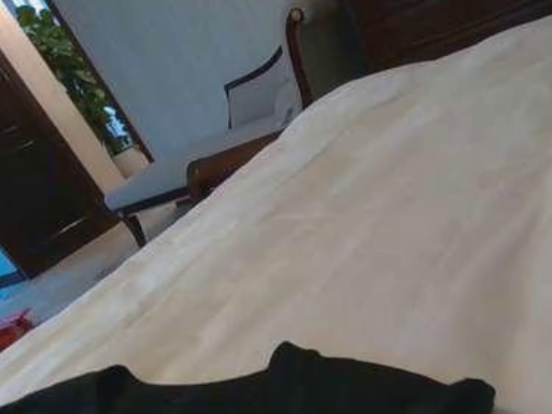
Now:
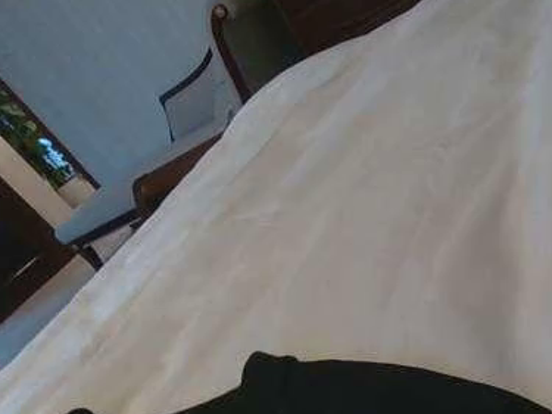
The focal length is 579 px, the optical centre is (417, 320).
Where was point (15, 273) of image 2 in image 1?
[60, 230]
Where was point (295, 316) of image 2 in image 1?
[323, 315]
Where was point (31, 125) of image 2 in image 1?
[100, 93]
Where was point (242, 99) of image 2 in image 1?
[303, 101]
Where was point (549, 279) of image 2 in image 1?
[549, 319]
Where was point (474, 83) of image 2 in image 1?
[520, 129]
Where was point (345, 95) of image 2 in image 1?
[400, 118]
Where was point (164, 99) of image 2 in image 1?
[228, 87]
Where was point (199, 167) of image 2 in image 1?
[254, 162]
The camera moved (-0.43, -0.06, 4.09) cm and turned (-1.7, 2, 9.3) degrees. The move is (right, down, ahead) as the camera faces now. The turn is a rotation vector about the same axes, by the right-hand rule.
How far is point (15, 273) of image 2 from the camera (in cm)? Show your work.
Match in image 1: (60, 230)
Lens distortion: small
With the camera's turn undone = (60, 230) rotated by (1.7, -2, -9.3) degrees = (19, 272)
Disparity in x = 19 − 15 = 4 px, too small to triangulate
Depth by eye ≈ 416.5 cm
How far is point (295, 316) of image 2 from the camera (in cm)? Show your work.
Match in image 1: (323, 315)
Lens distortion: small
With the camera's turn undone = (323, 315) rotated by (1.7, -2, -9.3) degrees = (301, 315)
Disparity in x = 301 − 295 = 6 px, too small to triangulate
Depth by eye ≈ 37.2 cm
